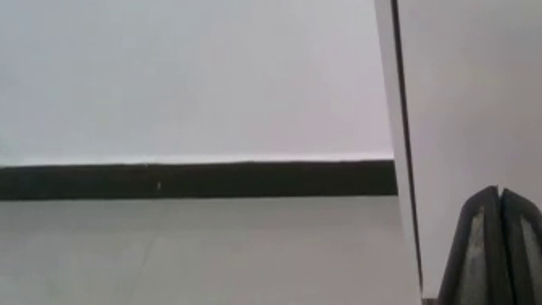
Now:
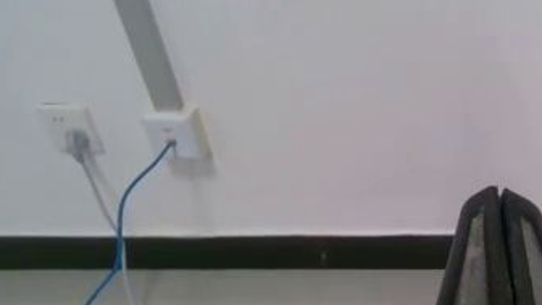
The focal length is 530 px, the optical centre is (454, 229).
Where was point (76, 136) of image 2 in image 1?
out of view
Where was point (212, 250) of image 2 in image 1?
[17, 183]
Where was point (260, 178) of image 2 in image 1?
[40, 101]
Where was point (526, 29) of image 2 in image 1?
out of view
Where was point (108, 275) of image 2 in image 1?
out of view
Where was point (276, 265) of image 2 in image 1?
[97, 198]
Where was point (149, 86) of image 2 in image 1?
out of view
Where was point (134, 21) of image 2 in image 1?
out of view
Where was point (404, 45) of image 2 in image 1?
out of view
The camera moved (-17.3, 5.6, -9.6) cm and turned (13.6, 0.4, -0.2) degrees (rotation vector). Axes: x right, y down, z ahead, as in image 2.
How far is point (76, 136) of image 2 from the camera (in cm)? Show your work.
Match in image 1: out of view, so can't triangulate
Estimated depth ≈ 56.4 cm
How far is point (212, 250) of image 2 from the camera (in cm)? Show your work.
Match in image 1: (17, 183)
Lens distortion: small
Without the rotation = (17, 183) rotated by (-13.6, -0.4, 0.2) degrees = (7, 308)
Shift in x = 7 − 212 = -205 px
Pixels from centre = 7 − 454 = -447 px
Depth = (focal length × move right − pixels from centre × move ahead) / shift = (530 × (-17.3) − (-447) × (-9.6)) / (-205) = (-9169 − 4291.2) / (-205) = -13460.2 / (-205) = 65.7 cm
